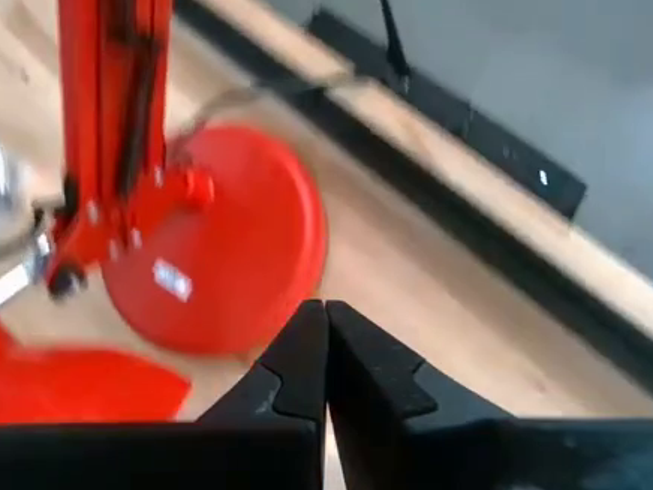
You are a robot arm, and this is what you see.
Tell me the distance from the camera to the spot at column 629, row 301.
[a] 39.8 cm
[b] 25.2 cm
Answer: [b]
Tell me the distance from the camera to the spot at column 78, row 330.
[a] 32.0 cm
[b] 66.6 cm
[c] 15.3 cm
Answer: [a]
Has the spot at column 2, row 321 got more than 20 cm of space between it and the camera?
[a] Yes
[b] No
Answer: [a]
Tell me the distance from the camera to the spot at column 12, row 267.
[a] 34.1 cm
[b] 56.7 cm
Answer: [a]
